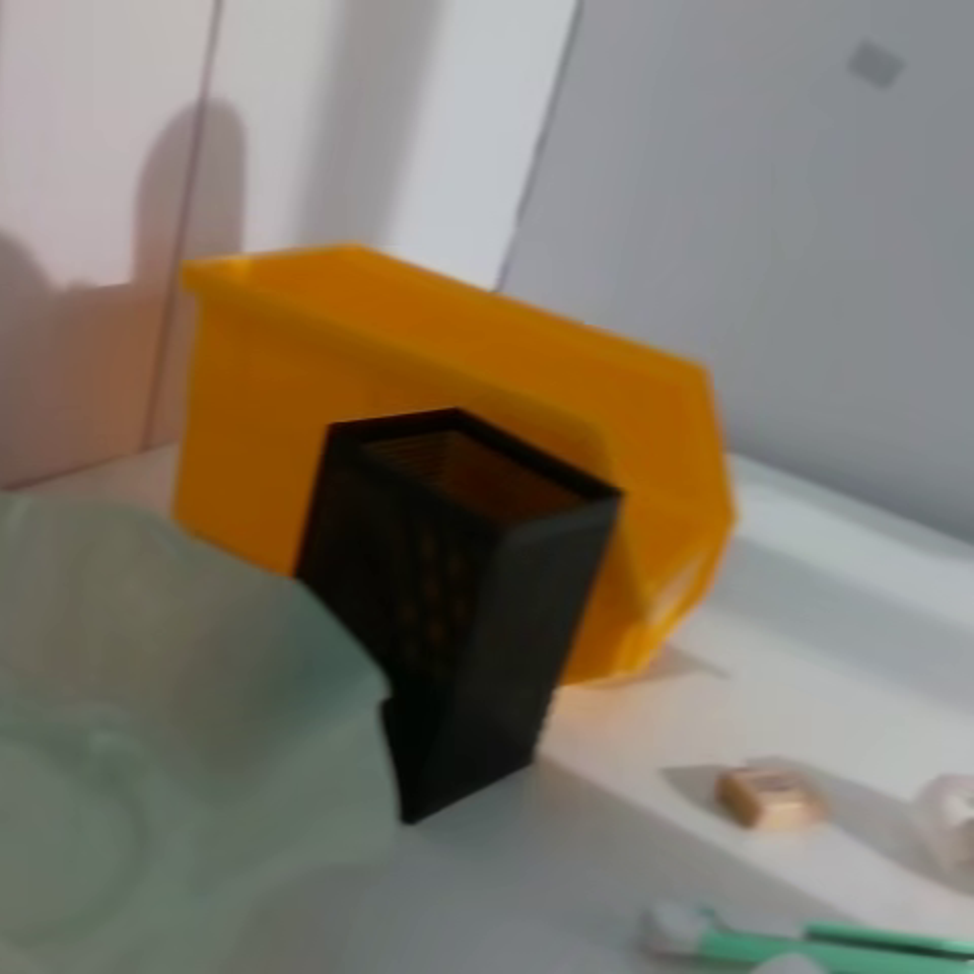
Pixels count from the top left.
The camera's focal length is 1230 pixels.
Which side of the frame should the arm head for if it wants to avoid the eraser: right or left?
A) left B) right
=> A
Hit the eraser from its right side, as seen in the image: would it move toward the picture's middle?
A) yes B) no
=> A
